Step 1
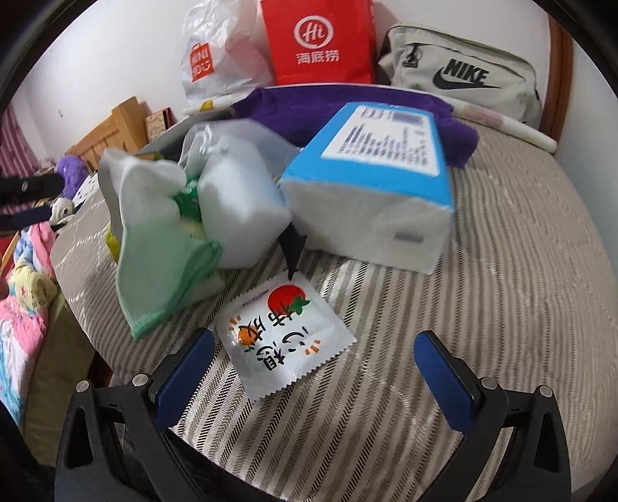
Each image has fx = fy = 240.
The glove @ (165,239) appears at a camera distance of 107 millimeters.
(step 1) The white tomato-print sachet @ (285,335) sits 128 millimeters from the camera.
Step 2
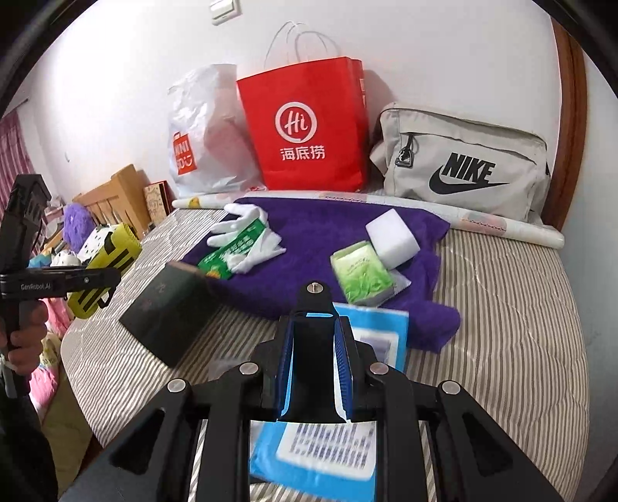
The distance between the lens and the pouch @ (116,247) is 171 millimeters.
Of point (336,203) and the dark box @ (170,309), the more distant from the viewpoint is point (336,203).
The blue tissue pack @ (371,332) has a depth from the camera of 179 millimeters.
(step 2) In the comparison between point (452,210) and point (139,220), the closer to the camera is point (452,210).
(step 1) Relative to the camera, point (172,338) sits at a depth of 132 millimeters.
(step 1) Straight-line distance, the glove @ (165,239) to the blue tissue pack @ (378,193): 109 millimeters.
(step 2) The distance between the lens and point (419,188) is 361 millimeters.
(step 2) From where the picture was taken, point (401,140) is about 359 millimeters away.
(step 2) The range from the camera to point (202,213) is 521 millimeters.
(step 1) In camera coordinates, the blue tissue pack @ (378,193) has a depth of 104 millimeters.
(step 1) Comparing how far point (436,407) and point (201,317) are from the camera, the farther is point (201,317).
